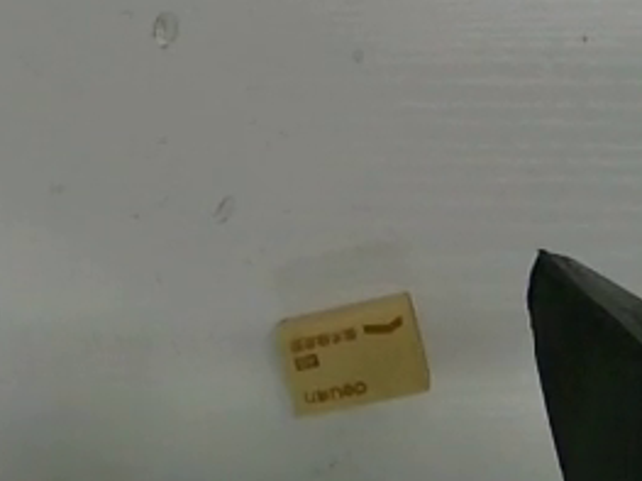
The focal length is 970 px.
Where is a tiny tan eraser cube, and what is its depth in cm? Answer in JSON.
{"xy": [355, 352], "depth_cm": 22.2}
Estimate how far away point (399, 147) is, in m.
0.23
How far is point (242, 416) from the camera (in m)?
0.24
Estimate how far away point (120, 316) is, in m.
0.24
